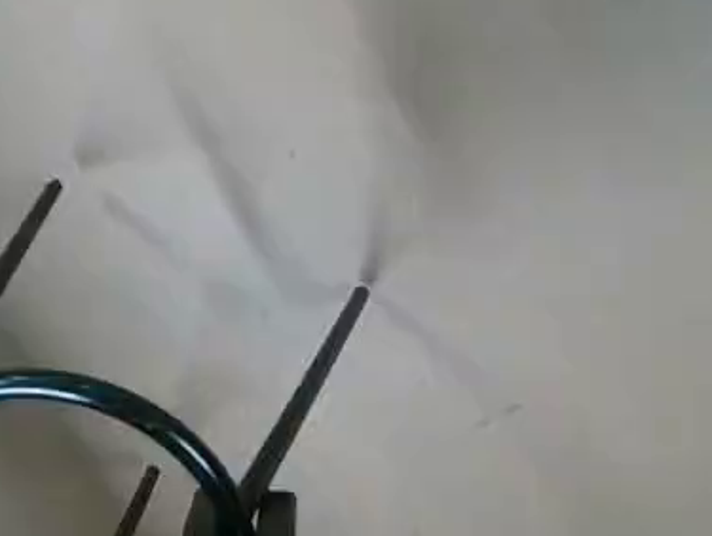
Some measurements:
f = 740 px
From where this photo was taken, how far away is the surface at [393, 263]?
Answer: 25.8 cm.
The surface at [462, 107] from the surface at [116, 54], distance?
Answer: 11.6 cm.
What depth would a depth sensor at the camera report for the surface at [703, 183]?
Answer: 24.3 cm.
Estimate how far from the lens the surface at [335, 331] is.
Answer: 26.4 cm.
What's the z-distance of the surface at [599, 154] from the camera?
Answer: 24.2 cm.
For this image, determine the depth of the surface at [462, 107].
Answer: 23.9 cm.
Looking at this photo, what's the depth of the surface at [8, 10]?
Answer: 23.8 cm.
